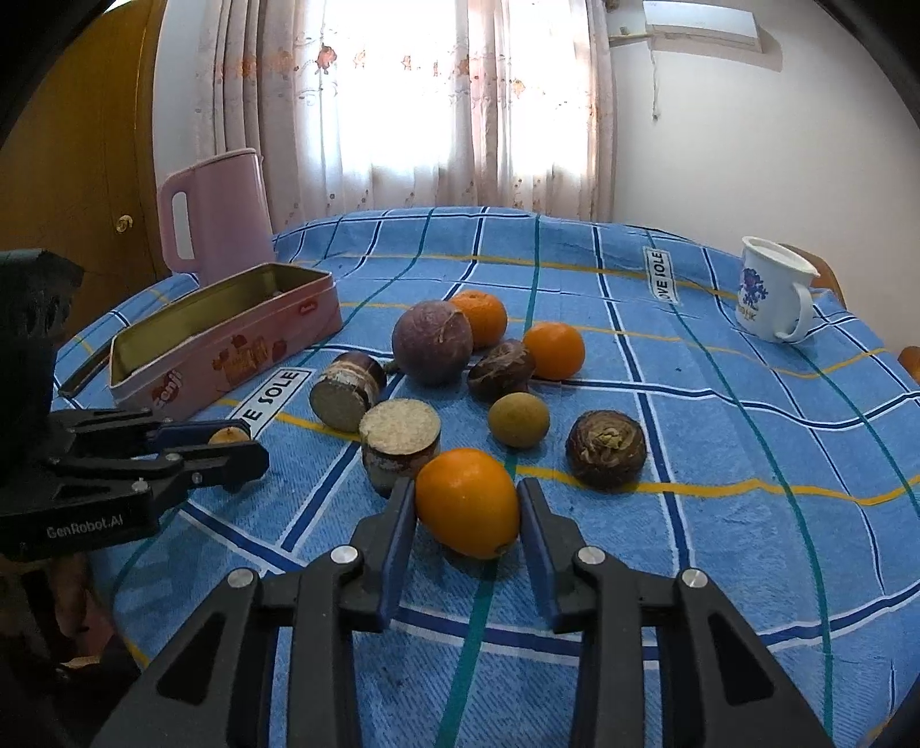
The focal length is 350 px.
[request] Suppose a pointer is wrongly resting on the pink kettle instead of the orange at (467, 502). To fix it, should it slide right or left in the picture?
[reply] right
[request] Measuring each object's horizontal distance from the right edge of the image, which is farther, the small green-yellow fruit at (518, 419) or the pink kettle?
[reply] the pink kettle
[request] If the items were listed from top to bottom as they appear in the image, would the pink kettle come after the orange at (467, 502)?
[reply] no
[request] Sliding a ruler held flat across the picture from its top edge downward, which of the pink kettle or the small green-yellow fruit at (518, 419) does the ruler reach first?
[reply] the pink kettle
